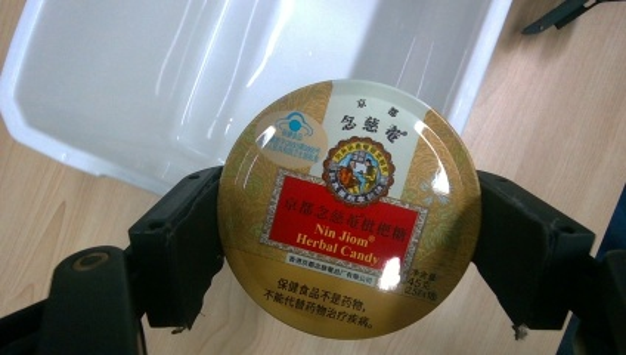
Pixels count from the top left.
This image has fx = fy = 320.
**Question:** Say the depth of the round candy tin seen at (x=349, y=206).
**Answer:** around 0.083 meters

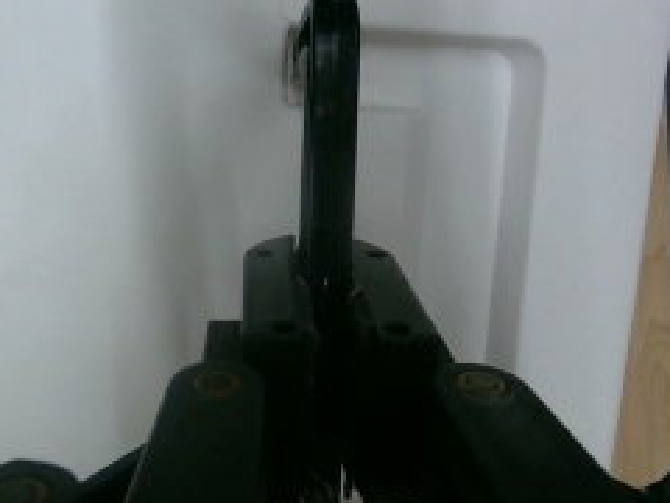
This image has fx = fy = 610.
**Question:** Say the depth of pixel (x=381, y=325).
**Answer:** around 0.083 meters

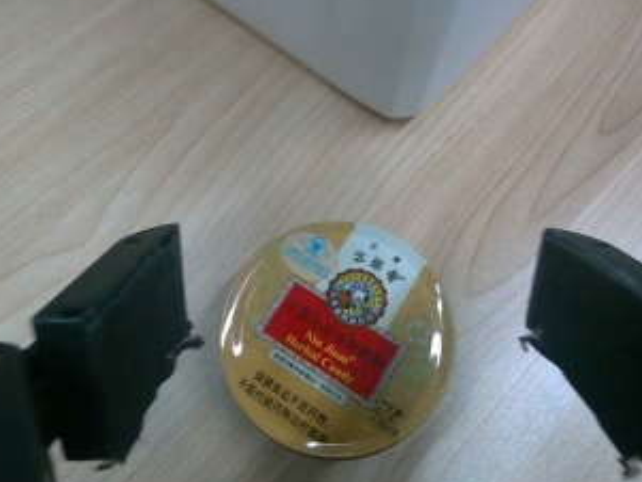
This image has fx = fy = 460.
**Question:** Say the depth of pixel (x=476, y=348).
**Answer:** around 0.157 meters

